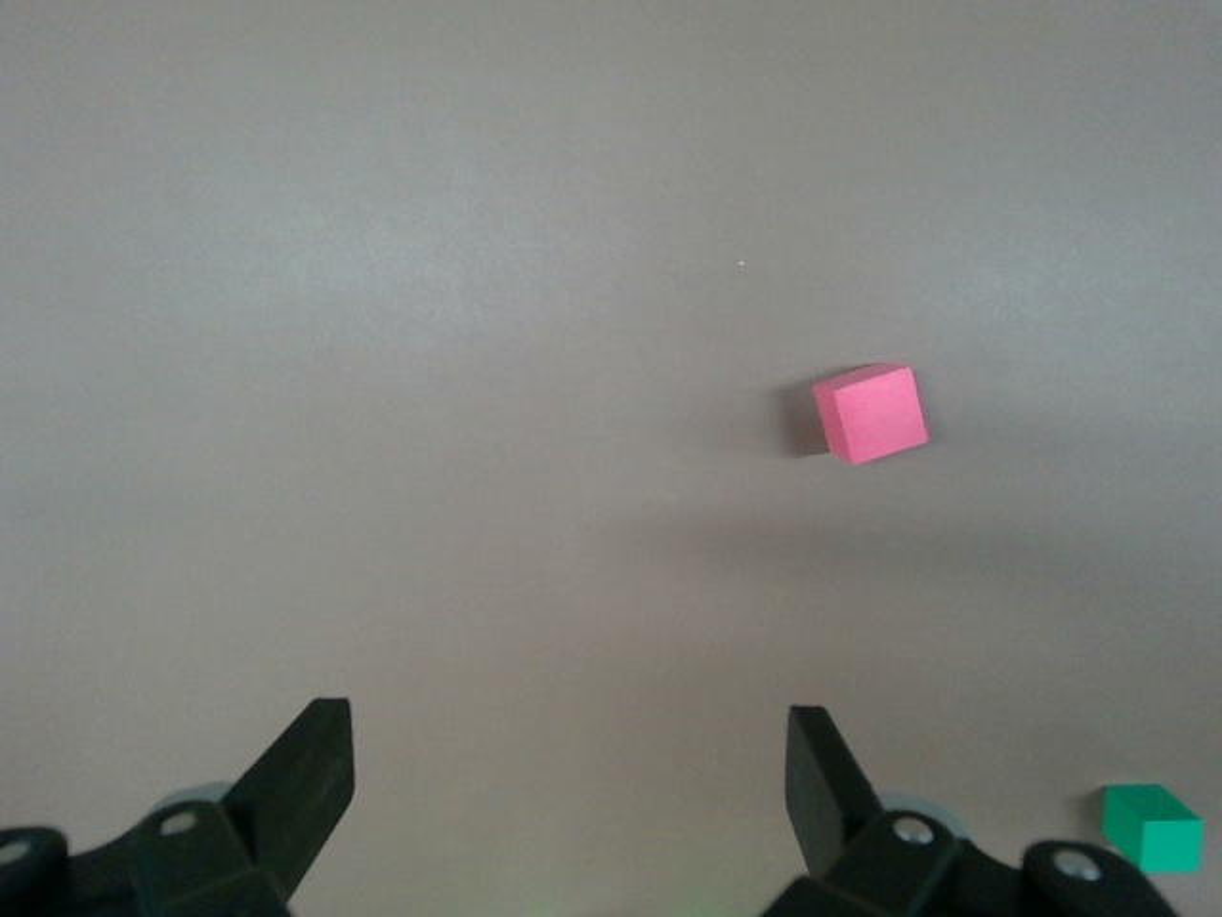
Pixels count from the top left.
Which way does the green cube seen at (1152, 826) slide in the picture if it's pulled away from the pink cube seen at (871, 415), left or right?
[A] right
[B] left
A
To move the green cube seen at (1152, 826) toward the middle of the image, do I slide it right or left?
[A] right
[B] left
B
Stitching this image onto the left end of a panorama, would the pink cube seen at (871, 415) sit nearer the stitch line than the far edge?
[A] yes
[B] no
A
